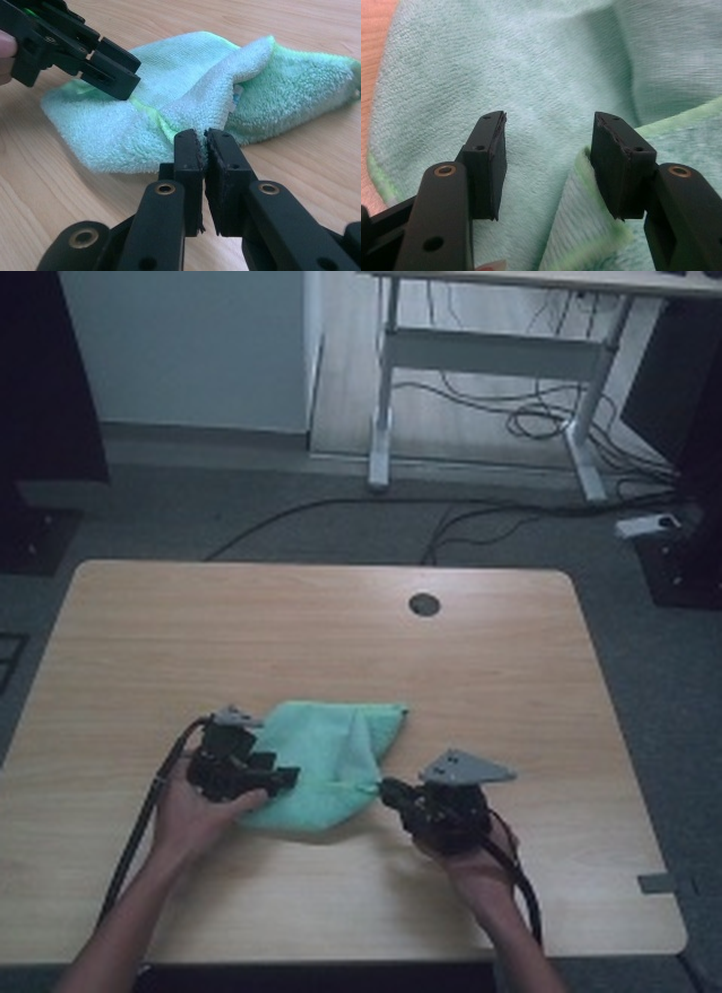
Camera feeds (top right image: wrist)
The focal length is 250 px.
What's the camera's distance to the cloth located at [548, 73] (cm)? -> 13.3cm
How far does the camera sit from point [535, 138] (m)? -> 0.109m
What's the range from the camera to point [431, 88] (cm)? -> 10.1cm
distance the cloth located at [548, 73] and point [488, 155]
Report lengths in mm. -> 74mm
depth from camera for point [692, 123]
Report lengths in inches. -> 4.5in
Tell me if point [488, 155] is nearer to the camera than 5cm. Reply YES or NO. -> NO
